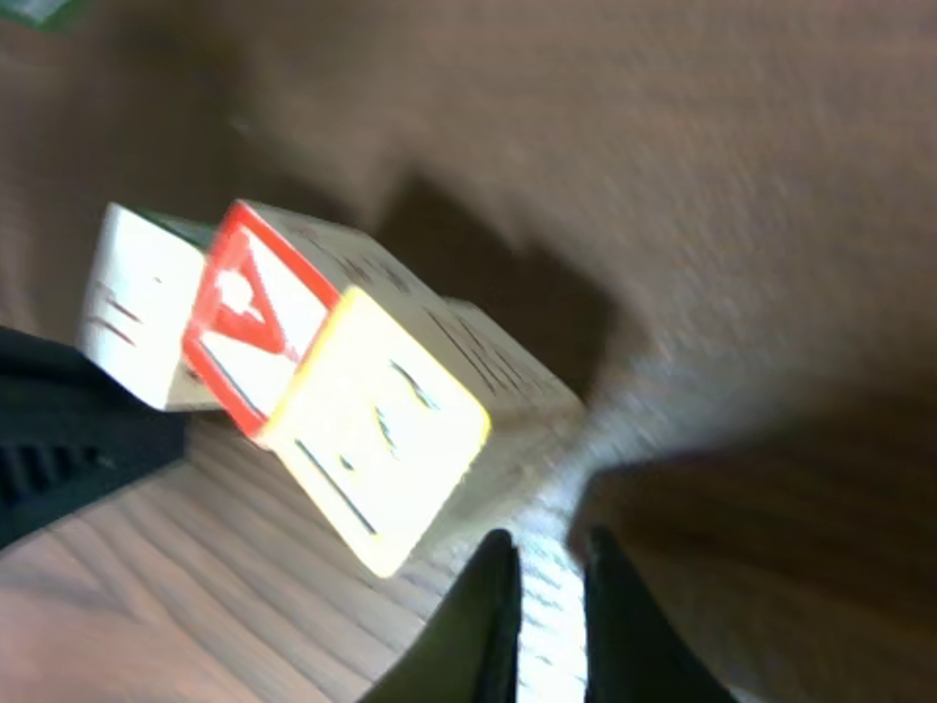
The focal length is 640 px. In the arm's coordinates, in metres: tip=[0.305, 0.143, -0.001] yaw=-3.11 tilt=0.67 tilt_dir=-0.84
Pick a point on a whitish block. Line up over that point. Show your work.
Whitish block: at (149, 254)
Going straight down, the gripper lands at: (570, 561)
Gap right in the image ≈ -0.066 m
Gap up in the image ≈ 0.052 m
Image right, in the arm's axes = (cos(yaw), sin(yaw)) = (cos(-3.11), sin(-3.11)) = (-1.000, -0.032)
Image up, in the arm's axes = (-sin(yaw), cos(yaw)) = (0.032, -1.000)
Move = gap right × image right + gap up × image up = -0.066 × (-1.000, -0.032) + 0.052 × (0.032, -1.000) = (0.068, -0.050) m
New position = tip + move = (0.305, 0.143) + (0.068, -0.050) = (0.373, 0.093) m
Length of the move = √(0.068² + (-0.050)²) = 0.084 m
Lined up before moving (within 0.02 m)? 0.084 ≥ 0.02, so no
